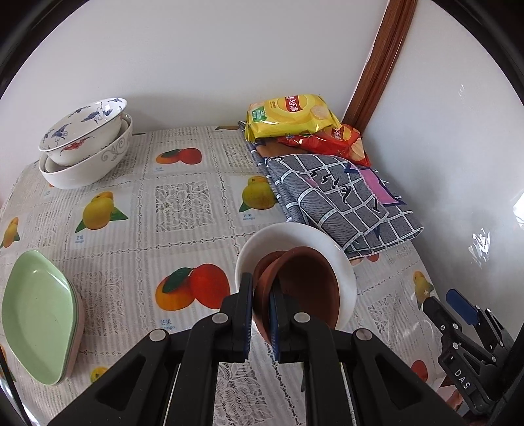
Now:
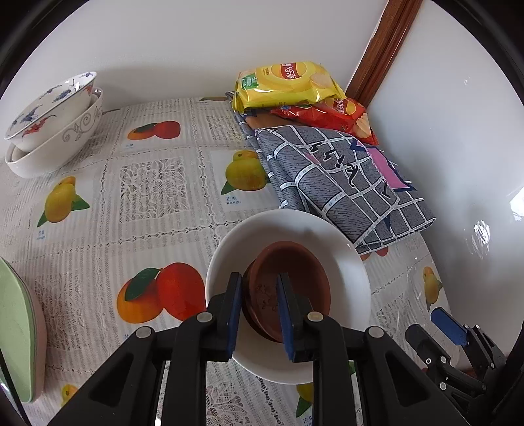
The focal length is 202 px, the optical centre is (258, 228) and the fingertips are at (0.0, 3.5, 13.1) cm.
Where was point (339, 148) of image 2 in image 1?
[334, 172]
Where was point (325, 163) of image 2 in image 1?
[322, 186]
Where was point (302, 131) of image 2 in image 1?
[303, 159]
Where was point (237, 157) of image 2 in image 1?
[251, 181]
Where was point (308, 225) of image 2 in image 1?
[309, 234]
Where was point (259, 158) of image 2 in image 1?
[269, 183]
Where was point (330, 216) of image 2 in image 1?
[324, 227]
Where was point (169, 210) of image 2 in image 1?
[198, 223]
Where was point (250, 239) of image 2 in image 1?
[263, 246]
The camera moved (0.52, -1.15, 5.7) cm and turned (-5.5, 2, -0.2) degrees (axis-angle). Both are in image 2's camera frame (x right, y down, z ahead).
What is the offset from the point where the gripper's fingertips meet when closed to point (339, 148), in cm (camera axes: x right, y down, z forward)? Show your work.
Same point in image 1: (334, 172)
Lens distortion: too large to triangulate
Estimated depth ≈ 25.1 cm
Right of the camera ≈ 11.2 cm
Down from the camera ≈ -11.1 cm
Offset = (right, down, depth) − fingertips = (11.2, -11.1, 25.1) − (0.0, 3.5, 13.1) = (11.2, -14.6, 12.0) cm
Between the fingers? no
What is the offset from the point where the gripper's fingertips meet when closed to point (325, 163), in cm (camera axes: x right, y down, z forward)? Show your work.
Same point in image 1: (322, 186)
Lens distortion: small
Corrected for the turn = (322, 186) rotated by (5.5, -2, 0.2) degrees = (316, 166)
Disparity in x = 316 − 325 = -9 px, too small to triangulate
Estimated depth ≈ 24.1 cm
Right of the camera ≈ 8.5 cm
Down from the camera ≈ -8.3 cm
Offset = (right, down, depth) − fingertips = (8.5, -8.3, 24.1) − (0.0, 3.5, 13.1) = (8.5, -11.8, 11.0) cm
Between the fingers? no
